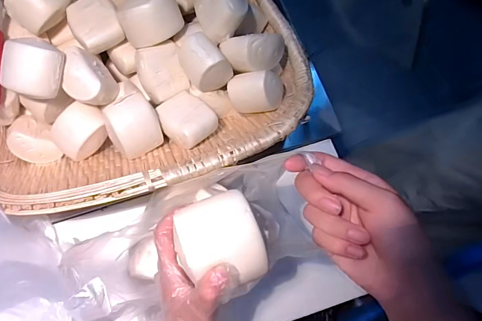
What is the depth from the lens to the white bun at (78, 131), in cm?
53.1
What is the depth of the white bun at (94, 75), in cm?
50.8
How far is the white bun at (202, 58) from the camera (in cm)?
49.8
